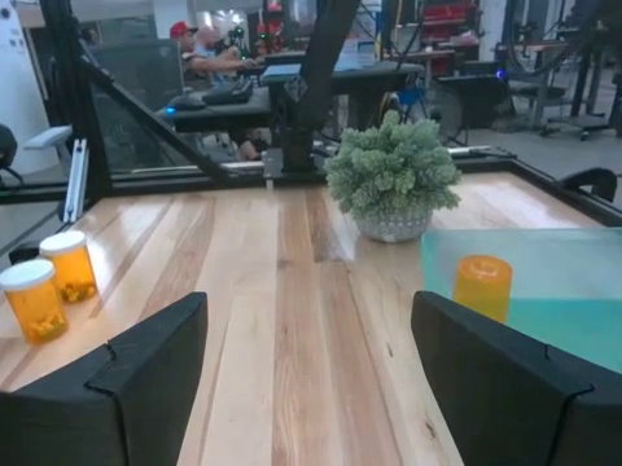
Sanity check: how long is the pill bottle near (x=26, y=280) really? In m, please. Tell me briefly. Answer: Best guess, 0.075 m.
